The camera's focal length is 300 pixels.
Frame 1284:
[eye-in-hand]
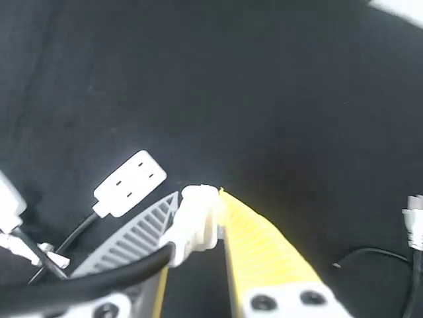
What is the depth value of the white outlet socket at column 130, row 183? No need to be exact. Close to 241mm.
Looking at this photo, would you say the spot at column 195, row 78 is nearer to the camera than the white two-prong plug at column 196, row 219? no
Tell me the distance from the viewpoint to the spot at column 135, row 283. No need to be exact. 77mm.
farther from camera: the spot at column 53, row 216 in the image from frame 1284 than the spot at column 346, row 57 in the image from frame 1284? no
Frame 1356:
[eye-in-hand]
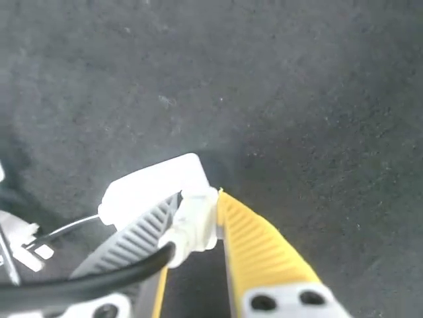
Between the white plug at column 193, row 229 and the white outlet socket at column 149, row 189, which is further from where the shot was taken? The white outlet socket is deeper.
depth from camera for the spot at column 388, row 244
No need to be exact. That's 171mm.
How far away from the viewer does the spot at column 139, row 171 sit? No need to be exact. Maybe 146mm.
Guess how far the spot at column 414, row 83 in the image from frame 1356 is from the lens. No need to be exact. Maybe 134mm.
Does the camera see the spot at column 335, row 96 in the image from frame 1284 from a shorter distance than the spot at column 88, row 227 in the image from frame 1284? no
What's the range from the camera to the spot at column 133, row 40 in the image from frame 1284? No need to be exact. That's 267mm.
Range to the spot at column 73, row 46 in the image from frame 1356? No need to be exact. 125mm.
